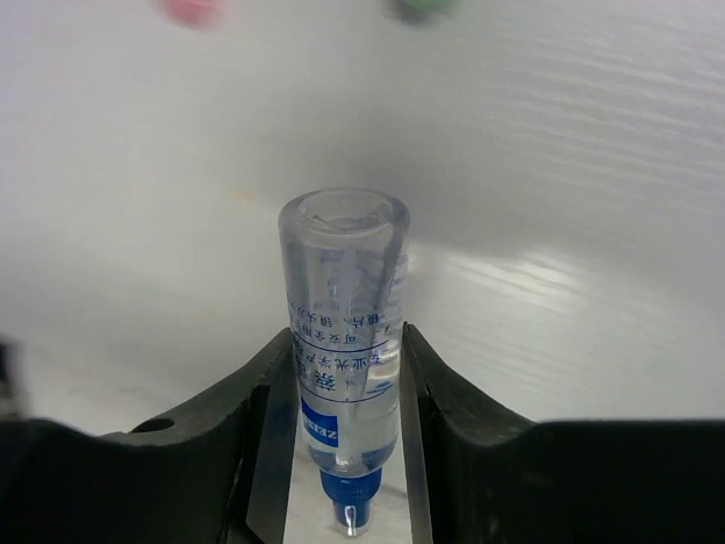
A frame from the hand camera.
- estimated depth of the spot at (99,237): 23 cm
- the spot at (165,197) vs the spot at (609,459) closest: the spot at (609,459)
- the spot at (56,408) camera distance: 30 cm
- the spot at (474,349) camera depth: 20 cm
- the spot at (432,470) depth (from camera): 7 cm
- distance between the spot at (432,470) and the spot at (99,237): 21 cm
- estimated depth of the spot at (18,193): 23 cm
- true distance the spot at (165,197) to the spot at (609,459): 21 cm
